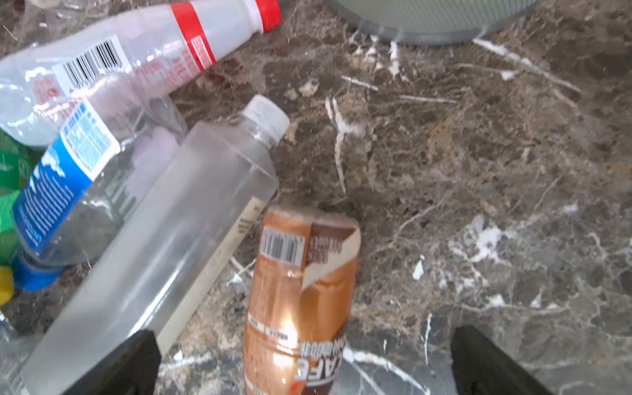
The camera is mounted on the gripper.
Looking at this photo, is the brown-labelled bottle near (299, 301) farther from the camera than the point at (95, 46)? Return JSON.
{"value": false}
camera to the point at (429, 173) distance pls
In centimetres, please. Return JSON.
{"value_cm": 21.4}
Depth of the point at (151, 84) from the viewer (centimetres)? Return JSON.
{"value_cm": 20.2}
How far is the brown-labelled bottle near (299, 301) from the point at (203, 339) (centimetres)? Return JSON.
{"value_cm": 10.4}
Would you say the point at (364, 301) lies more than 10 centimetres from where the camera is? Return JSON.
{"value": true}
